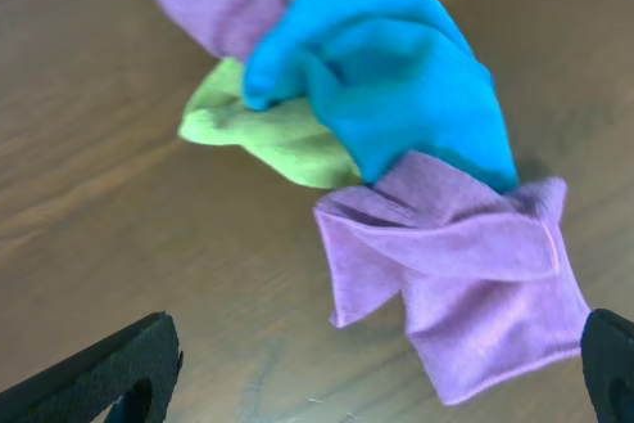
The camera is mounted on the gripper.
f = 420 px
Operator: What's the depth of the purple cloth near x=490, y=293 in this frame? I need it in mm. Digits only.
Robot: 318
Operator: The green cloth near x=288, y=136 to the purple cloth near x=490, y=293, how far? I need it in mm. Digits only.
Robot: 192
